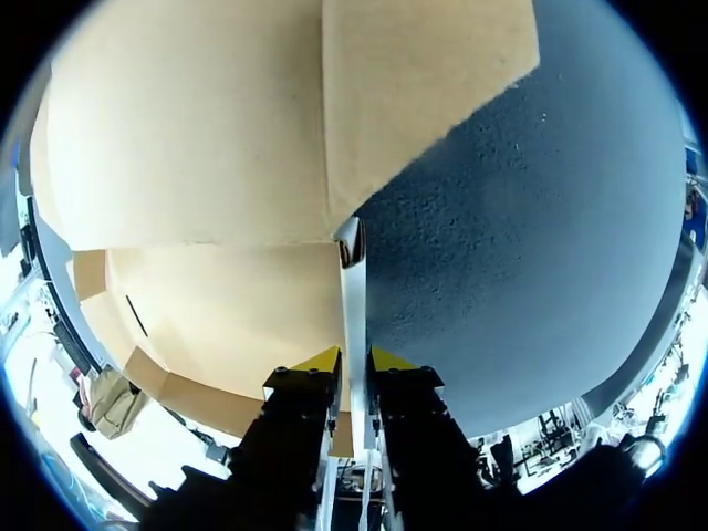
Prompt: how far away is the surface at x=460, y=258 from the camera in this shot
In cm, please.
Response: 9.3

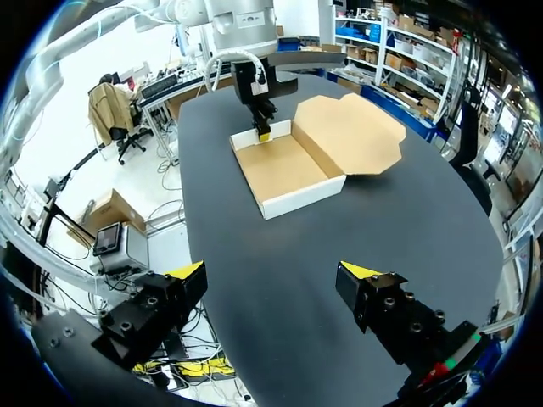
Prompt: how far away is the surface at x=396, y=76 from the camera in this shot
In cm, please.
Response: 189.2

